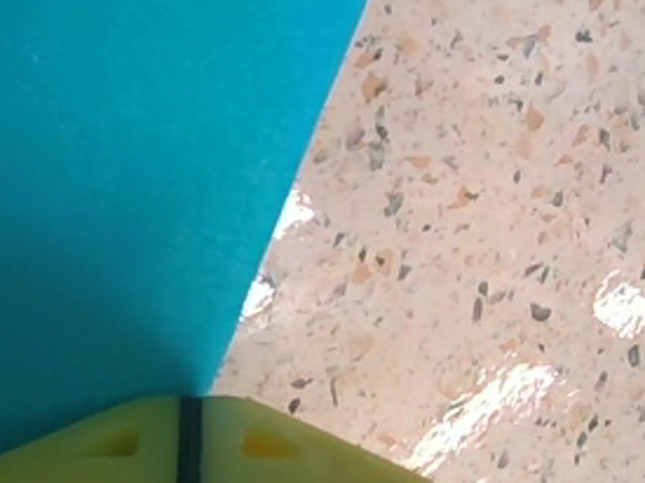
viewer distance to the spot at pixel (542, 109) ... 11.8 cm
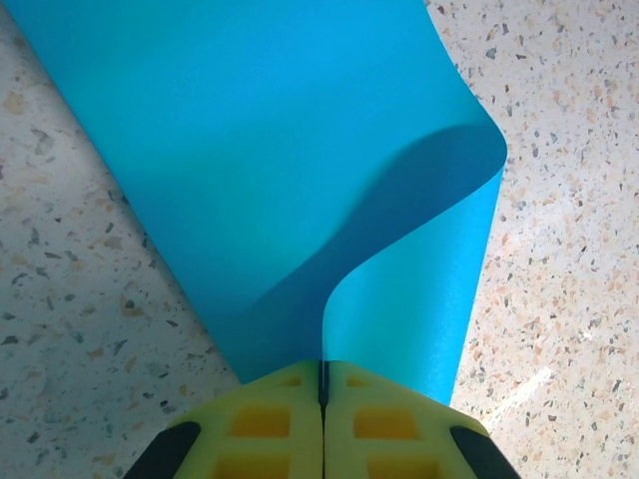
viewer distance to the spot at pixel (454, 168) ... 10.9 cm
